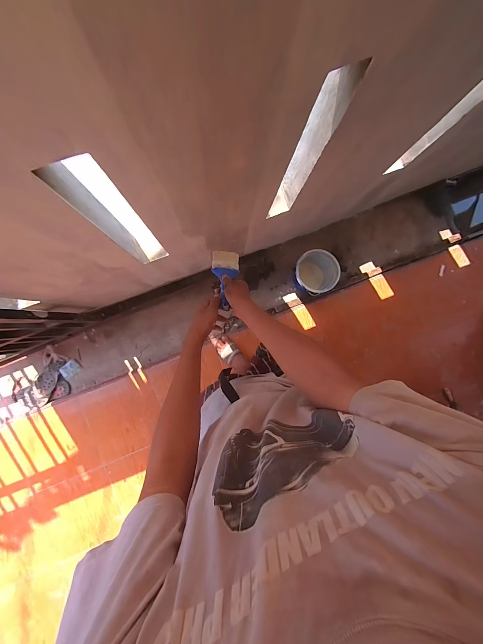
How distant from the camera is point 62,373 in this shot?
5.048 feet

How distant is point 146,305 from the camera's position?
5.208ft

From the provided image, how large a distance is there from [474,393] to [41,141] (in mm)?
2162

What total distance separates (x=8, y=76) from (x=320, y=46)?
0.401 meters

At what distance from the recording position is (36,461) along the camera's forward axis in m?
1.512

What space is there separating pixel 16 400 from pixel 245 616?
193.5 centimetres

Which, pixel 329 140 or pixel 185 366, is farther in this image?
pixel 329 140

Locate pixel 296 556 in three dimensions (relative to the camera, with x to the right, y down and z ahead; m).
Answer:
(0.042, 0.178, 0.202)

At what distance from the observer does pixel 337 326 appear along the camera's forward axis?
1.592 metres

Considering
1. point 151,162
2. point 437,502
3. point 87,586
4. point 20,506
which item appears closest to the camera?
point 437,502

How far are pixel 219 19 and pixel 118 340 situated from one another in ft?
4.951

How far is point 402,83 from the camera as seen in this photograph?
58.1 centimetres

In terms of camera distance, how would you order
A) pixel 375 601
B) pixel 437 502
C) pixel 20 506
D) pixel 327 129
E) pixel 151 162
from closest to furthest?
pixel 375 601, pixel 437 502, pixel 151 162, pixel 327 129, pixel 20 506

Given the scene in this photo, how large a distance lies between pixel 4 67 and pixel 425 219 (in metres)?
1.994

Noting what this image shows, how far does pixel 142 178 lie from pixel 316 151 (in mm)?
481

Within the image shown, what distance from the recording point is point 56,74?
296 millimetres

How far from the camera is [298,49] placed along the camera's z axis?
378mm

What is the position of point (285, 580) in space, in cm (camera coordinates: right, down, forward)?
(3.1, 18.4, 18.9)

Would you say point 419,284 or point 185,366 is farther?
point 419,284

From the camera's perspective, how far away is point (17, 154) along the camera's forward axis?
374 millimetres

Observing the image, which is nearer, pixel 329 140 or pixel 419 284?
pixel 329 140

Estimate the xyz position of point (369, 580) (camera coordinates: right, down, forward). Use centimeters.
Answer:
(8.2, 16.5, 16.9)

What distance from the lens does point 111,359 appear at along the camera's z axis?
1573 millimetres
